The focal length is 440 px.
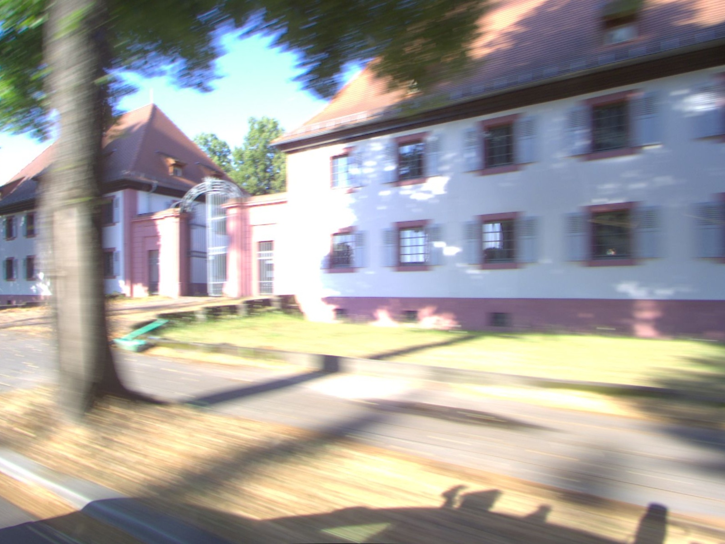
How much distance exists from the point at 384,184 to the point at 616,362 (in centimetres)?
1067

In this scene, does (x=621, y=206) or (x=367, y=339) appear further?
(x=621, y=206)

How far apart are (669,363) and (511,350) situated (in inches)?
101

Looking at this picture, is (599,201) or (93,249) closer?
(93,249)

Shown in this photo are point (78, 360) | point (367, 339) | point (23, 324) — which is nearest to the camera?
point (78, 360)

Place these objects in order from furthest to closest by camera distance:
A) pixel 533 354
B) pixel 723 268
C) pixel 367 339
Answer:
pixel 723 268
pixel 367 339
pixel 533 354

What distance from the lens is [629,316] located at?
12.7 metres

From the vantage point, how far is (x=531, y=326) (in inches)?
547

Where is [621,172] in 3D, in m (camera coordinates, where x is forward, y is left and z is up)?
(12.92, -7.27, 2.67)

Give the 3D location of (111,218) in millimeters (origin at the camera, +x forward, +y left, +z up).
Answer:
(4225, 2437, 502)

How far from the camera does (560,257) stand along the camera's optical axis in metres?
13.7

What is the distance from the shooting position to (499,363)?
24.8 ft

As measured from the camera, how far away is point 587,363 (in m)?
7.65

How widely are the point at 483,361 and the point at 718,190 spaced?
890 cm

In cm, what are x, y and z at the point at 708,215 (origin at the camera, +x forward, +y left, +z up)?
(1190, -891, 140)

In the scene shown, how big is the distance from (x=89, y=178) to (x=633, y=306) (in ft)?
43.8

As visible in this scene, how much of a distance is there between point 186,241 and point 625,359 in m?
21.0

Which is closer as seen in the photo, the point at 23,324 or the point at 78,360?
the point at 78,360

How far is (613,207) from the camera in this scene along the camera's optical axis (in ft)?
42.6

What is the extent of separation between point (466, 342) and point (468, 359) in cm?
217

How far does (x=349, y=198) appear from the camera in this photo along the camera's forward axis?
686 inches

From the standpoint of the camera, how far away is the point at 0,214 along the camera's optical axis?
33003 mm

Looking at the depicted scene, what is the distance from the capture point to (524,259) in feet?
46.2
